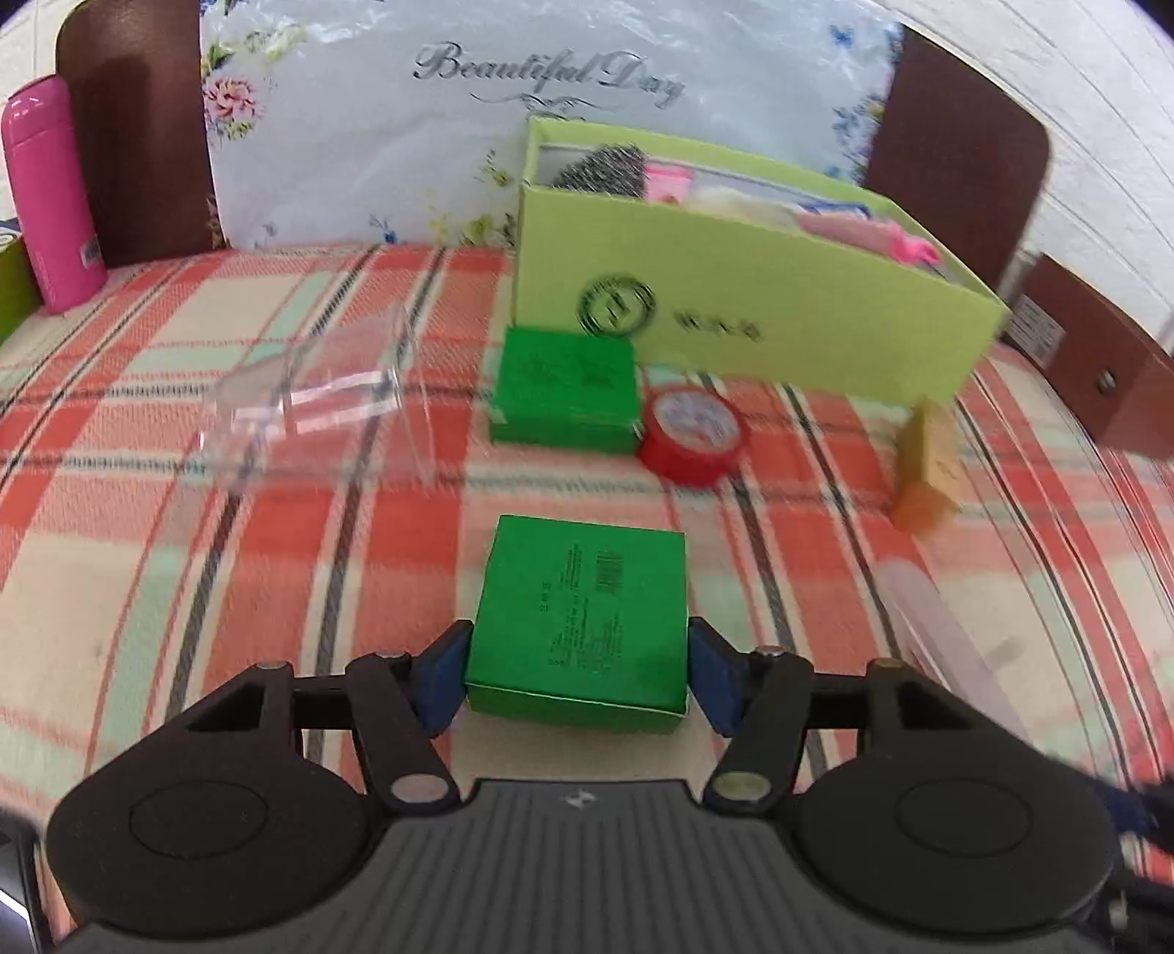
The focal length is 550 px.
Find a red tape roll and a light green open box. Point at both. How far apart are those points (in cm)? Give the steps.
Red tape roll: at (694, 425), depth ≈ 21.7 cm
Light green open box: at (734, 309), depth ≈ 23.9 cm
Offset in the image plane ≈ 6.5 cm
Depth offset = 23.9 - 21.7 = 2.2 cm
Total distance = √(offset in the image plane² + depth offset²) = √(6.5² + 2.2²) = 6.9 cm
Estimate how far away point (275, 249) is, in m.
0.32
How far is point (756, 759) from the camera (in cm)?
6.6
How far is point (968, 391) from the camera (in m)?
0.32
